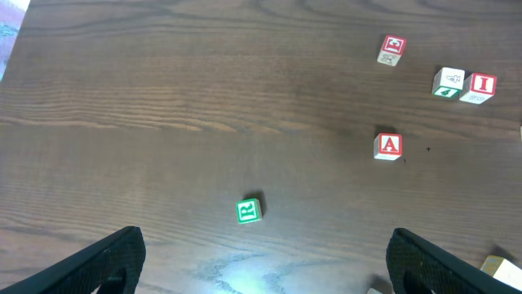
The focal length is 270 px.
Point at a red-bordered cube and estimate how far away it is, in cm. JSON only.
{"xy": [387, 142], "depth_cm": 36.3}
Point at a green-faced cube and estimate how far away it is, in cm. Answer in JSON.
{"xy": [449, 81], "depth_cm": 37.1}
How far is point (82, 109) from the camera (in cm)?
49.2
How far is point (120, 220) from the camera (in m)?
0.43
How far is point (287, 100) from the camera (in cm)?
43.4
